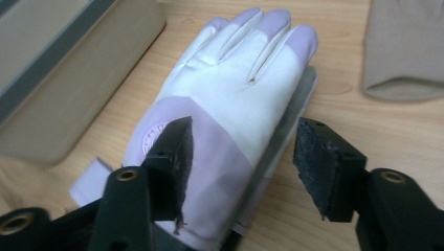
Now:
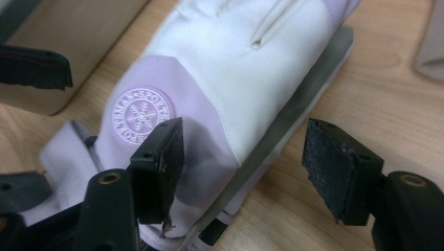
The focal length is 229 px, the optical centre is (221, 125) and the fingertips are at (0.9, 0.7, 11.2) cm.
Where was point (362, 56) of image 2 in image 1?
[325, 87]
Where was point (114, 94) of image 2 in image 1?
[141, 129]
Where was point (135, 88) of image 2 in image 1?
[160, 122]
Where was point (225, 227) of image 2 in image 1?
[241, 238]
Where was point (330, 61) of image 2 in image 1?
[302, 92]
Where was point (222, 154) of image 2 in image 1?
[237, 163]
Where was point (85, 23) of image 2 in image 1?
[89, 79]
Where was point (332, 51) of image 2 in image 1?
[303, 85]
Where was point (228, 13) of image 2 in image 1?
[226, 62]
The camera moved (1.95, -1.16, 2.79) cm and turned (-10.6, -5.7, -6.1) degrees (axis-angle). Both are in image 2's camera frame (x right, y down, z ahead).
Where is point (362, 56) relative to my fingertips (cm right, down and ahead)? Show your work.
Match in image 1: (325, 87)
Lens distortion: small
With the camera's turn undone = (325, 87) rotated by (10.6, 5.7, 6.1) degrees = (366, 52)
Parallax in x = 366 - 362 = 4 px, too small to triangulate
Depth ≈ 15.5 cm
Right of the camera ≈ 9.7 cm
Down from the camera ≈ -4.7 cm
From the fingertips = (right, down, depth) - fingertips = (9.7, -4.7, 15.5) - (0.9, 0.7, 11.2) = (8.8, -5.4, 4.3) cm
If I closed now, would that point be between the fingertips? no
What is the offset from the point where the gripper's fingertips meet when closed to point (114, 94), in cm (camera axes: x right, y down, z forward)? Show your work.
Match in image 1: (141, 129)
Lens distortion: small
With the camera's turn undone = (141, 129) rotated by (10.6, 5.7, 6.1) degrees = (167, 80)
Parallax in x = 167 - 114 = 53 px
Pixels from centre = 167 - 221 = -54 px
Depth = (focal length · move right - pixels from centre · move ahead) / parallax = (229 · 1.95 - (-54) · 2.79) / 53 = (446.55 - (-150.66)) / 53 = 597.21 / 53 = 11.3 cm
Right of the camera = (x - centre x) · depth / focal length = (114 - 221) · 11.3 / 229 = -5.3 cm
Down from the camera = (y - centre y) · depth / focal length = (94 - 125) · 11.3 / 229 = -1.5 cm
From the fingertips = (right, down, depth) - fingertips = (-5.3, -1.5, 11.3) - (0.9, 0.7, 11.2) = (-6.2, -2.2, 0.1) cm
If I closed now, would that point be between the fingertips? no
